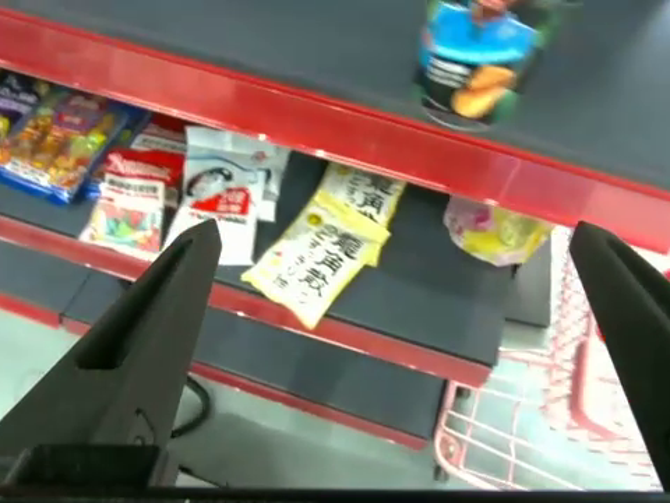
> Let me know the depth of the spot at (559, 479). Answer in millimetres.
It's roughly 1025mm from the lens.
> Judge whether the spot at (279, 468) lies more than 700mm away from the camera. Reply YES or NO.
YES
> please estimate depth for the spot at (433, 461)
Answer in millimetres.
1044mm, roughly.
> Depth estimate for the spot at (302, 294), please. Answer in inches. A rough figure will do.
Estimated at 25in.
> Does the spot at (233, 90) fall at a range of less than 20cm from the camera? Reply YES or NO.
NO
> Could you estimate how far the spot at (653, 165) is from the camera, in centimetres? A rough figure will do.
26cm, roughly.
